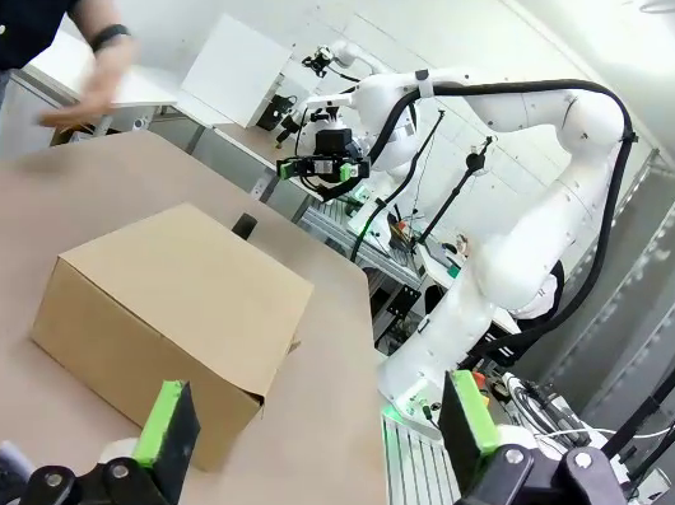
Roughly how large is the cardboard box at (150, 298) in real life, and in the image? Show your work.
Actual size ≈ 17.9 cm
Edges: (78, 247), (270, 384)
Size in pixels = sqrt((270 - 78)^2 + (384 - 247)^2) = 236 px
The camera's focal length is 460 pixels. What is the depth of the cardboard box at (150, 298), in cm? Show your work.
Depth = focal length * actual size / size in pixels = 460 * 17.9 / 236 = 34.9 cm
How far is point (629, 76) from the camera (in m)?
2.421
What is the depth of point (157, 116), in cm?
201.0
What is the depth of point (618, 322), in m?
2.654
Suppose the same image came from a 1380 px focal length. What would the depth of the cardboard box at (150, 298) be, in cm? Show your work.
Depth = focal length * actual size / size in pixels = 1380 * 17.9 / 236 = 104.7 cm
